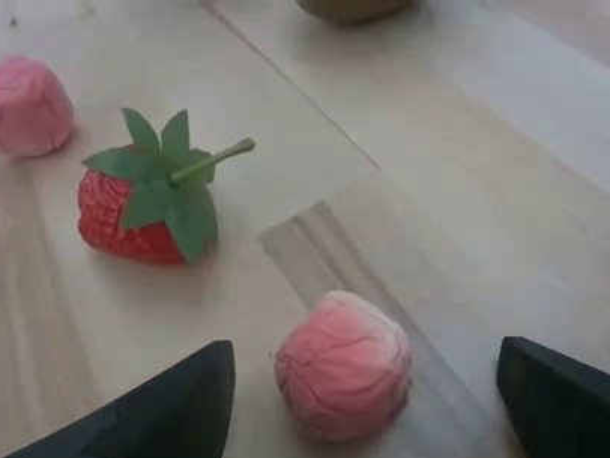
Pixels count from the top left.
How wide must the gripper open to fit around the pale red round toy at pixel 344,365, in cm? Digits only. 3
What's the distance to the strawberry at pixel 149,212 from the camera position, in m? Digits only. 0.12
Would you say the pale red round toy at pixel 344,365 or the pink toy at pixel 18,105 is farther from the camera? pink toy
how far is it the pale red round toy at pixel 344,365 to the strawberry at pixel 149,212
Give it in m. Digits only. 0.06
